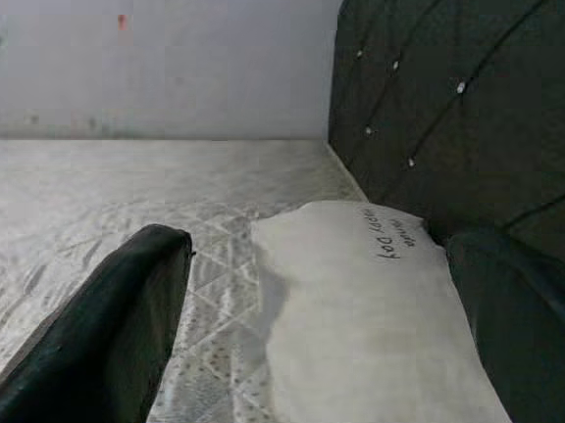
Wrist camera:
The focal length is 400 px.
How far from the camera would you say the spot at pixel <433, 410> is? Answer in mm. Leave out the unit. 341
Q: distance between the spot at pixel <130, 255> and the spot at pixel <433, 410>? Answer in mm. Leave out the unit. 350
What depth would a depth sensor at the camera report for the spot at pixel <130, 255>? Answer in mm. Leave out the unit. 78
